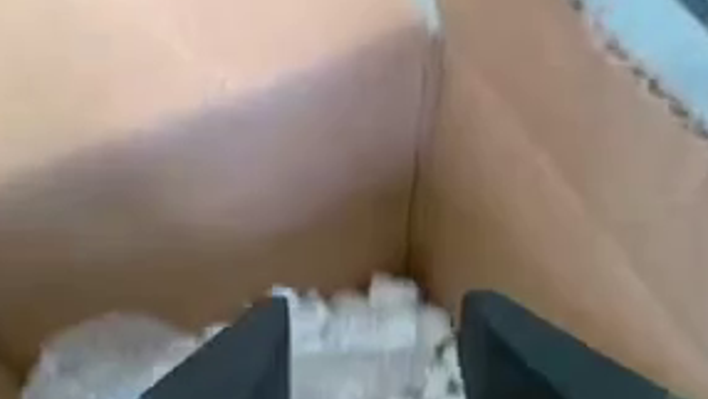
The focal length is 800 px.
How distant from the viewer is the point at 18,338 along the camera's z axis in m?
0.373

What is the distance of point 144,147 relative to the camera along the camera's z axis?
316 mm

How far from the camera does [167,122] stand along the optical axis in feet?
1.029

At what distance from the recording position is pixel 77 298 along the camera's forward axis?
37.2cm

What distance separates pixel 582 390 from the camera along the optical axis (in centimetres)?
7.7

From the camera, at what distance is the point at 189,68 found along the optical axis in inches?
12.60

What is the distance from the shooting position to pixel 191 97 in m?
0.316
